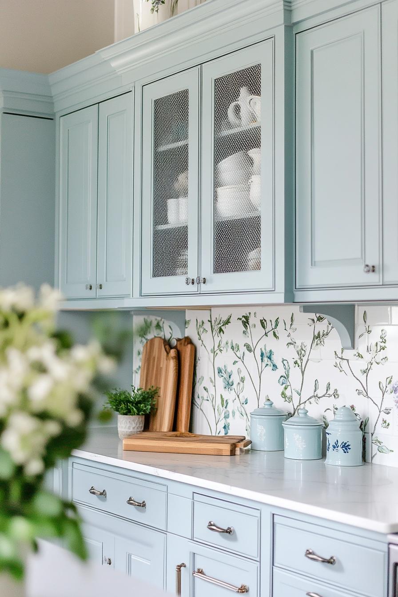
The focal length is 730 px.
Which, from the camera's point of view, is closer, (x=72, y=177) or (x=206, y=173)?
(x=206, y=173)

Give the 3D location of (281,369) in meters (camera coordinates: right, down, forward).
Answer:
(0.31, 0.27, 2.79)

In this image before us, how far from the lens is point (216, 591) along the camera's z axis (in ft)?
7.02

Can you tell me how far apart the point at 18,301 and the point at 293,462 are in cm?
172

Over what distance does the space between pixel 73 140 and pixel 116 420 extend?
1379 millimetres

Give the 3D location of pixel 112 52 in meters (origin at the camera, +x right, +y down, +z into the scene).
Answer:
(-0.36, -1.01, 2.99)

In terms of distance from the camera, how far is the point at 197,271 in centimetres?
261

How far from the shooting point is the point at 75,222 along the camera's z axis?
11.1 ft

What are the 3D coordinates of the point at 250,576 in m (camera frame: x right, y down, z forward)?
(0.14, 0.77, 2.03)

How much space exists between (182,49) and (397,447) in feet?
5.28

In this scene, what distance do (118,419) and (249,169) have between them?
1263mm

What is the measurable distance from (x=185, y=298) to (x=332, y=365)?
579 mm

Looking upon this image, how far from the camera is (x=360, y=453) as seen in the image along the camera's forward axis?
7.77 ft

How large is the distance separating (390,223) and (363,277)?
17 cm

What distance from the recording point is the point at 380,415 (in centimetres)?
239

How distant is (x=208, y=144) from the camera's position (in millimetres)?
2582

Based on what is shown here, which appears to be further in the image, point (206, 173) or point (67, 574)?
point (206, 173)

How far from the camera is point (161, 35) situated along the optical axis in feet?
9.00

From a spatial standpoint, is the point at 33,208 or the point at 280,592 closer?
the point at 280,592

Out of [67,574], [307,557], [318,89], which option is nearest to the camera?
[67,574]

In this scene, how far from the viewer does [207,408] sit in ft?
10.3

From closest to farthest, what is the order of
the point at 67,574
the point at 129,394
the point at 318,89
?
the point at 67,574 → the point at 318,89 → the point at 129,394

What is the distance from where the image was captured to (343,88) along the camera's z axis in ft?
7.12
